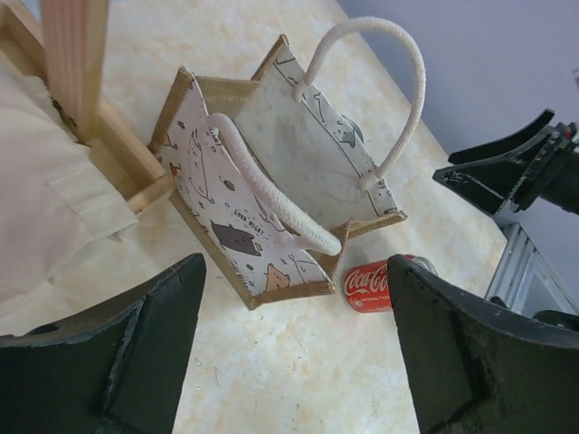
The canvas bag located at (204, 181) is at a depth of 32 centimetres.
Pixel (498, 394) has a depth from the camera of 7 centimetres.
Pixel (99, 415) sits 7 centimetres from the camera.
